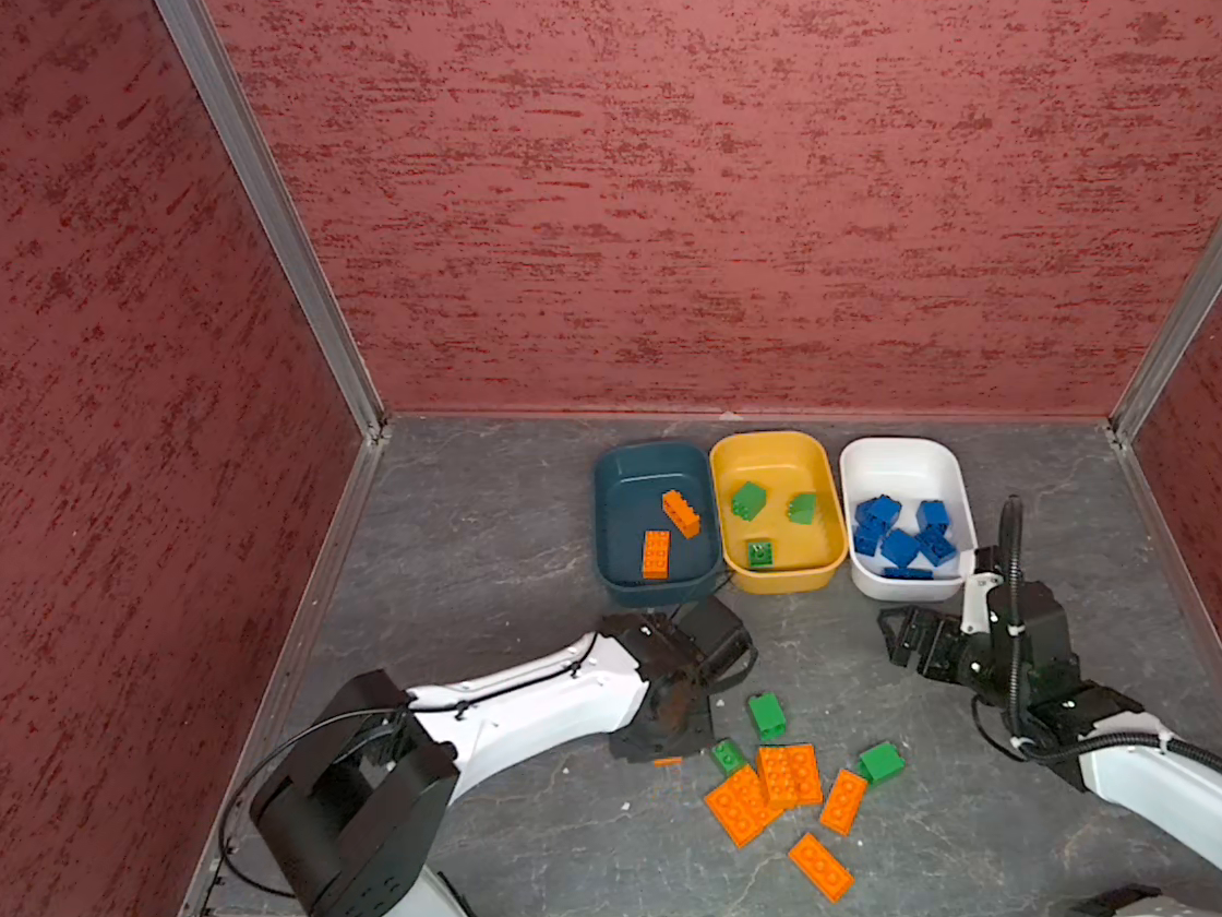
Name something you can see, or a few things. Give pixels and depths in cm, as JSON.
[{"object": "blue lego flat", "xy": [867, 530], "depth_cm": 106.6}, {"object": "yellow plastic bin", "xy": [783, 528], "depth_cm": 111.0}, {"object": "orange lego", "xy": [810, 854], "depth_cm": 83.1}, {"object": "green lego", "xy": [769, 717], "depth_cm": 90.5}, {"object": "blue lego near teal bin", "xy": [900, 548], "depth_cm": 107.0}, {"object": "blue lego pair", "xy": [873, 519], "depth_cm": 104.9}]
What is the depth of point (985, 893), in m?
0.815
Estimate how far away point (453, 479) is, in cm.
117.2
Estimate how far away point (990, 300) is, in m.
1.093
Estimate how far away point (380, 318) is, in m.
1.132
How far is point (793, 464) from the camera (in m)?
1.147
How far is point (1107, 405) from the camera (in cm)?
124.9
